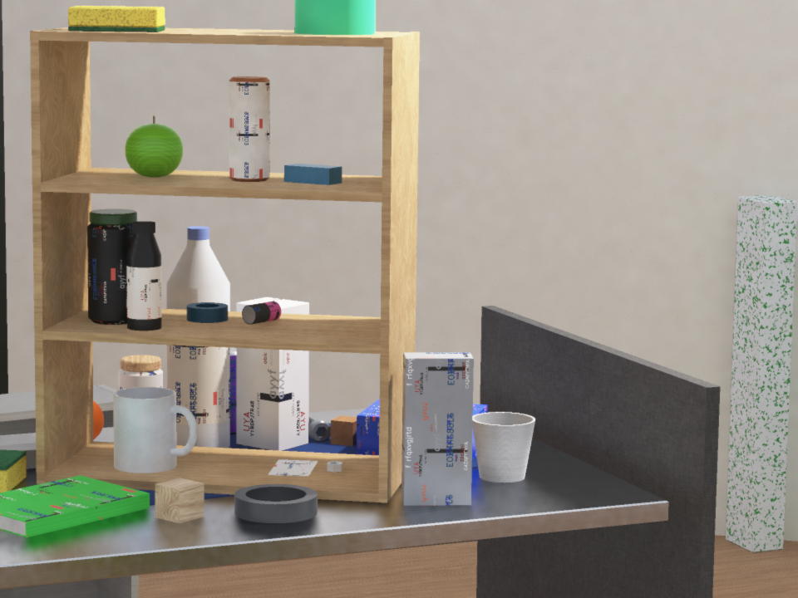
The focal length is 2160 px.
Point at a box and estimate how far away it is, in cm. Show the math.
Location: (437, 428)
Endpoints: (436, 505), (438, 352)
Apparent size = √((438 − 436)² + (505 − 352)²) = 153 px
Actual size ≈ 19.7 cm
Depth = focal length × actual size / apparent size = 2160 × 19.7 / 153 = 278.1 cm
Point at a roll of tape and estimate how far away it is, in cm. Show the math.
Location: (207, 312)
Endpoints: (187, 312), (228, 312)
Apparent size = 228 − 187 = 41 px
Actual size ≈ 5.4 cm
Depth = focal length × actual size / apparent size = 2160 × 5.4 / 41 = 284.5 cm
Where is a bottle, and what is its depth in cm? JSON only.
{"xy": [199, 365], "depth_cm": 299.1}
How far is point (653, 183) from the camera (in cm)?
593.8
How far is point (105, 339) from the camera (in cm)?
277.7
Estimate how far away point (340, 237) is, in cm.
618.3
